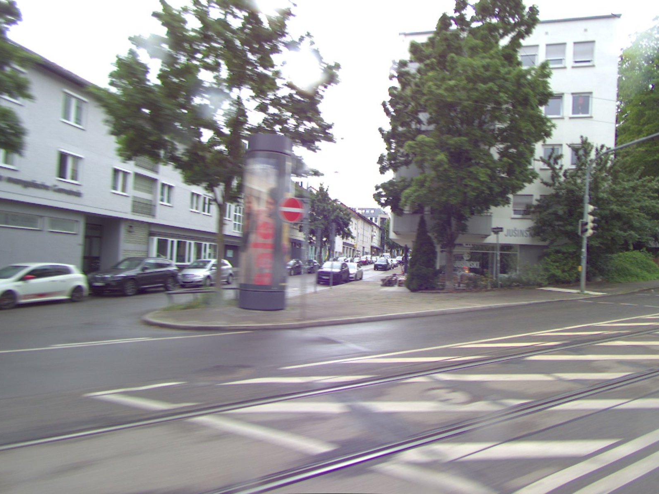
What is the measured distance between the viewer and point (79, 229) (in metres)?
21.5

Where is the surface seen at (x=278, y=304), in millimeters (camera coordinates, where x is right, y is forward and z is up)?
(-1453, 11639, -1590)

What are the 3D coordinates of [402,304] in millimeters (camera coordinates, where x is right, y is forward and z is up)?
(2354, 12941, -1756)

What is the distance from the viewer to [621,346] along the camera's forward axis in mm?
6919

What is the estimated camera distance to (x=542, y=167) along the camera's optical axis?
22799mm

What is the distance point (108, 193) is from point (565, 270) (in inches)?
968

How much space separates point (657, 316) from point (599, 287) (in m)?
8.72

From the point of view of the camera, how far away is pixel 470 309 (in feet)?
40.0

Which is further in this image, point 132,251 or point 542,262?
point 132,251

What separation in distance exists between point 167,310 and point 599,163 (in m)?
19.9

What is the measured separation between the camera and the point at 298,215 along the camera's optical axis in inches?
390

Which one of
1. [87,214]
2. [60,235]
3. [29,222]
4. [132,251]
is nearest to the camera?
[29,222]

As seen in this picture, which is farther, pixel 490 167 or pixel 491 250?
pixel 491 250

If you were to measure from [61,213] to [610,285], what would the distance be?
2683 cm

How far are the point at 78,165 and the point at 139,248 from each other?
6663 millimetres

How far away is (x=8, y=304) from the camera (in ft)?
43.2

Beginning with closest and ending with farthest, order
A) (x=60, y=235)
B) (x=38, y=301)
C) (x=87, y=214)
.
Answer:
(x=38, y=301)
(x=60, y=235)
(x=87, y=214)

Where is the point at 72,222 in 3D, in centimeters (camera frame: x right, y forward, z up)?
(-1331, 2131, 121)

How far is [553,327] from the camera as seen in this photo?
29.4 feet

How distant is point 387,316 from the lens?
10605 millimetres

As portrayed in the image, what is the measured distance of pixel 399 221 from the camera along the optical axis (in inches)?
893

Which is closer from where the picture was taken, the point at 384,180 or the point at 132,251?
the point at 384,180

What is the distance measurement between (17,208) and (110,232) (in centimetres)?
617
